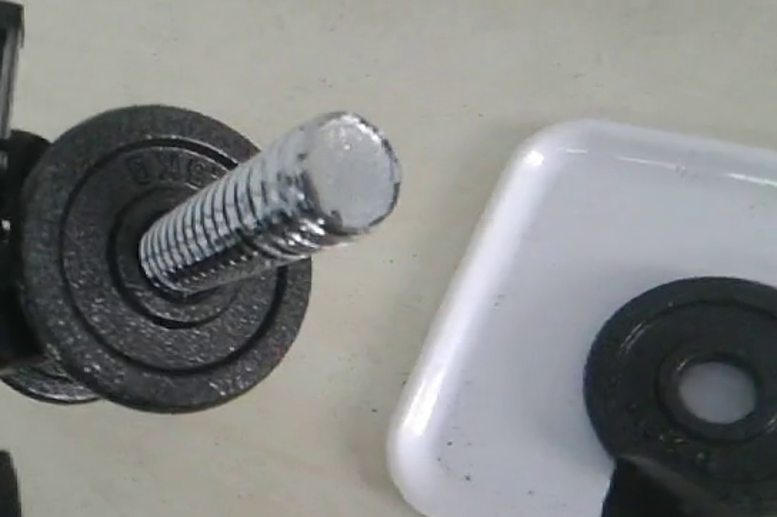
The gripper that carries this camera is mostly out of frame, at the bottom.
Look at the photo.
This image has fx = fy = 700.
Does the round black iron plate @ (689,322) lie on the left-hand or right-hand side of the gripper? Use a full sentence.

To grasp the round black iron plate @ (689,322), the jaws have to slide right.

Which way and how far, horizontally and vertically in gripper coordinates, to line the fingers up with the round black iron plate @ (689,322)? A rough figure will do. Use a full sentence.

Move the gripper 15 cm to the right and 3 cm down.

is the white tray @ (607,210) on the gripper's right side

Yes

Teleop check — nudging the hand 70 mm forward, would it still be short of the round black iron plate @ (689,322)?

Yes

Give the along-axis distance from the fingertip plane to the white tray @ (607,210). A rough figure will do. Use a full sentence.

Only counting the approach direction, the white tray @ (607,210) is forward of the fingertip plane by 21 cm.

